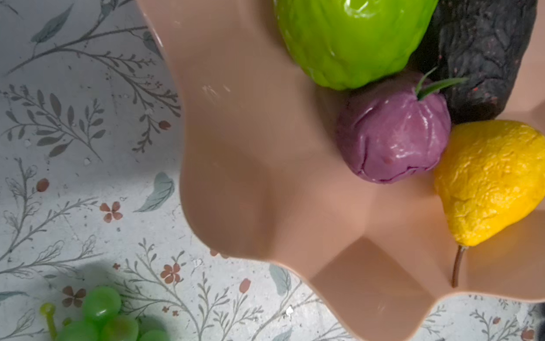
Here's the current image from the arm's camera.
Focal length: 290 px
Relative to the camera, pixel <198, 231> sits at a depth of 5 inches.
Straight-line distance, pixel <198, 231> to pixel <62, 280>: 5 inches.
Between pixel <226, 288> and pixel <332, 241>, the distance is 3 inches.
